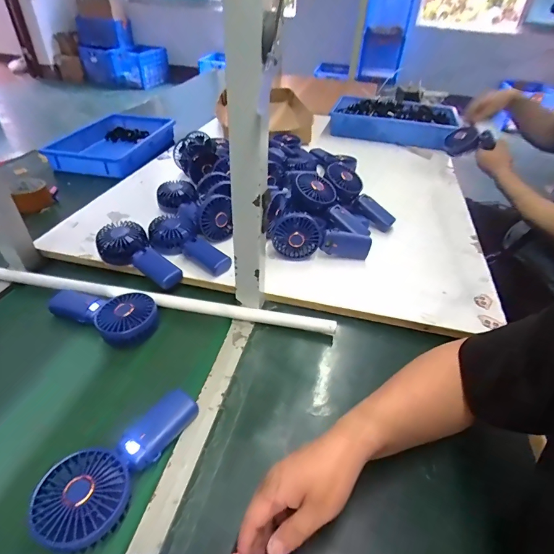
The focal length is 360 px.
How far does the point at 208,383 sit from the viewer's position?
0.490 metres

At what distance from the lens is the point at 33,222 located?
794 millimetres

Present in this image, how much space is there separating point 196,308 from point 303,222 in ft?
0.778

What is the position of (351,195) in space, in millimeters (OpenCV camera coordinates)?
(158, -172, 754)

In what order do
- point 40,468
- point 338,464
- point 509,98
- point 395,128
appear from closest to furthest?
point 338,464, point 40,468, point 509,98, point 395,128

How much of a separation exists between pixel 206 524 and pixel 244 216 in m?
0.346

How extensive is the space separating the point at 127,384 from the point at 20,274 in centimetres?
31.4

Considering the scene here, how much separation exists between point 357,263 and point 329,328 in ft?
0.619

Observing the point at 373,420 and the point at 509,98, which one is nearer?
the point at 373,420

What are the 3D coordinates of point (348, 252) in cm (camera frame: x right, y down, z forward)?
(13.3, -4.6, 66.5)

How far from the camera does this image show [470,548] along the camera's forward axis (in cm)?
35.6

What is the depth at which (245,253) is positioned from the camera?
505 mm

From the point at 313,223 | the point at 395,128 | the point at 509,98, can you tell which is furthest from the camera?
the point at 395,128

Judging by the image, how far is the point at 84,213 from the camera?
75.2 centimetres

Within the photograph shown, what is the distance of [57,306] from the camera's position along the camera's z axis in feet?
1.849

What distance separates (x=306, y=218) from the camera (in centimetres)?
62.3

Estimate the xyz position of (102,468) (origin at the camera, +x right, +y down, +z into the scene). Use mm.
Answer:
(-181, 199, 370)

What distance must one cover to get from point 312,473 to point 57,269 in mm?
580

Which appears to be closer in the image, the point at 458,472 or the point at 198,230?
the point at 458,472

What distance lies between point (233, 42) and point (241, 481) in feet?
1.473

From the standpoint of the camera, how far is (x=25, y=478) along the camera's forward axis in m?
0.410

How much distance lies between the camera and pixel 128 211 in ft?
2.547

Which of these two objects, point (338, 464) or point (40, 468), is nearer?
point (338, 464)
